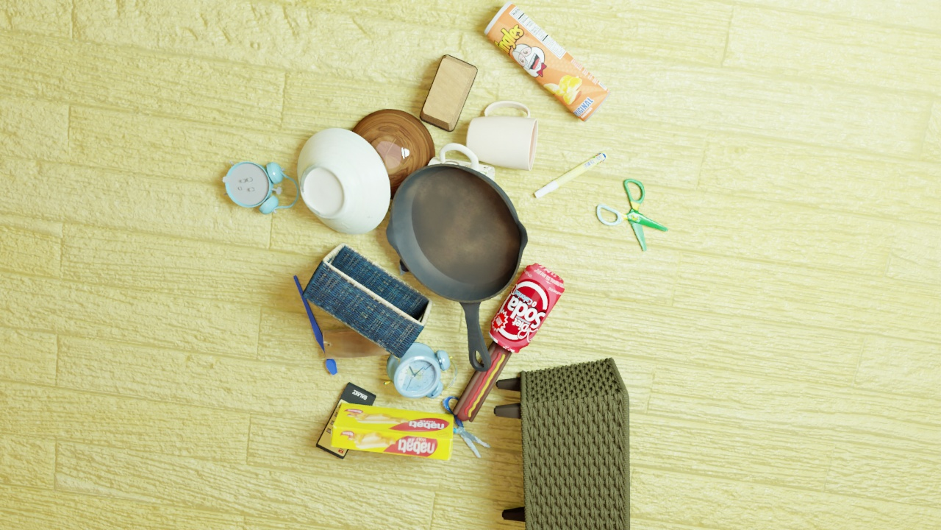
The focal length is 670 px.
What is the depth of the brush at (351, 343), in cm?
115.7
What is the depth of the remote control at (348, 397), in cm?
119.8
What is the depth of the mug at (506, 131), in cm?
107.5
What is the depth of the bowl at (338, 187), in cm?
106.4
